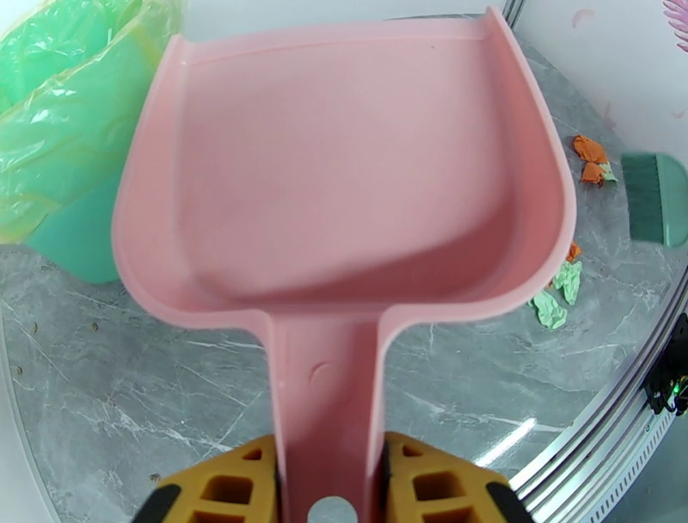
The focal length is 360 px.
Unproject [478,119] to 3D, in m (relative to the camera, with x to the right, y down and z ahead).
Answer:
(0.051, -0.053, 0.114)

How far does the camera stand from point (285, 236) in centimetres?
11.7

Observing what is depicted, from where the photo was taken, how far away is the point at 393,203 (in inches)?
4.51

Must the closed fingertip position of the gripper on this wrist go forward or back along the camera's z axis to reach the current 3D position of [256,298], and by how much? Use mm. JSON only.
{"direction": "forward", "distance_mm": 24}

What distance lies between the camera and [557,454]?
31.2 centimetres

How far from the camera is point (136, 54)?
0.486 ft

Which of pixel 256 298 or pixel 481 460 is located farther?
pixel 481 460

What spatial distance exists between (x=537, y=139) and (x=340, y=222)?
0.068 metres

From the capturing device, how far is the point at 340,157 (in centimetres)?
11.8

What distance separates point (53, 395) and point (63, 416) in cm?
2.8

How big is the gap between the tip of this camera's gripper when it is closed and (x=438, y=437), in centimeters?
27.3

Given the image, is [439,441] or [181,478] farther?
[439,441]

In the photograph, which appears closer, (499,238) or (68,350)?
(499,238)

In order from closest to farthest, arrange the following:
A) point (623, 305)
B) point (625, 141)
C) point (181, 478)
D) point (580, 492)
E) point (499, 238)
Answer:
point (181, 478) < point (499, 238) < point (580, 492) < point (623, 305) < point (625, 141)

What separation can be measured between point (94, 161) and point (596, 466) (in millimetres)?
585

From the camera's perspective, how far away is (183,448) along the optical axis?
29.4 cm

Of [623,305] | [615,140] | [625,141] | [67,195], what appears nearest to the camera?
[67,195]

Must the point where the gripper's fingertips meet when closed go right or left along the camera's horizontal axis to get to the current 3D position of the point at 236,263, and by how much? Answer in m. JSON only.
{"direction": "left", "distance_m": 0.035}

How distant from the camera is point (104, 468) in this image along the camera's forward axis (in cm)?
27.3

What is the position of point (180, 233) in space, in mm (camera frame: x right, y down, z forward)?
(-54, -12, 118)

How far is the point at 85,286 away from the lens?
1.124 ft

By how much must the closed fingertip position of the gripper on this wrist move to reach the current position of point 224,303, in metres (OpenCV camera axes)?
(-0.038, -0.037, 0.022)

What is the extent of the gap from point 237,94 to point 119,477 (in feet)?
1.219

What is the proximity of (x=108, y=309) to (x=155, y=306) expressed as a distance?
13.03 inches

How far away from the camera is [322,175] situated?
11.8 cm

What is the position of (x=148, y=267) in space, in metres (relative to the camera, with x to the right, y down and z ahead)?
(-0.055, -0.001, 0.096)

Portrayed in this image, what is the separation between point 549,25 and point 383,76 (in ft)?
2.687
